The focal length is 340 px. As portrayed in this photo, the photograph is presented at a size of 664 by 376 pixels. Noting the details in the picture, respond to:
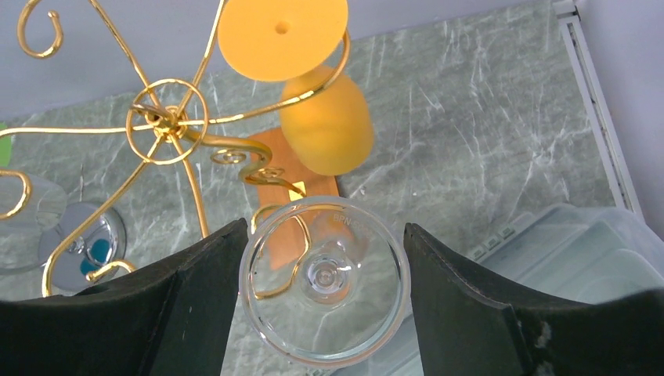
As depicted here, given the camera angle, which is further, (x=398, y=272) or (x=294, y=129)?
(x=294, y=129)

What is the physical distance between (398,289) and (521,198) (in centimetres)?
41.1

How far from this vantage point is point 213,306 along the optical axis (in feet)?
0.355

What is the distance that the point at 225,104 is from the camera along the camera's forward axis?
0.576 metres

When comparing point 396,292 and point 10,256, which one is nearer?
point 396,292

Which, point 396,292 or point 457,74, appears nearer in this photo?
point 396,292

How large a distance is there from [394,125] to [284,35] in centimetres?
35.9

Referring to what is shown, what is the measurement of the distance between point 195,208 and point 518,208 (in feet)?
1.616

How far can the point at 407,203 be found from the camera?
503mm

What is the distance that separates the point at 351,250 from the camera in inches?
5.97

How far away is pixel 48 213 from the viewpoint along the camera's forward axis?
39.0cm

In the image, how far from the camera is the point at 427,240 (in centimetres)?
11.8

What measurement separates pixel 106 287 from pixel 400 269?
10.7 cm

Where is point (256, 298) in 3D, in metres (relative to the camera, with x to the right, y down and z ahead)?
(-0.035, 0.048, 0.144)

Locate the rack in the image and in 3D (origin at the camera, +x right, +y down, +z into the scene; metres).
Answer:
(167, 117), at (-0.105, -0.042, 0.208)

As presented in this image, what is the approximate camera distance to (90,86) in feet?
1.920

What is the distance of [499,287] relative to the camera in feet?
0.254

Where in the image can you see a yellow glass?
[326, 129]

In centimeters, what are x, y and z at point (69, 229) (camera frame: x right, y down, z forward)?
(-43.7, 6.9, 54.6)
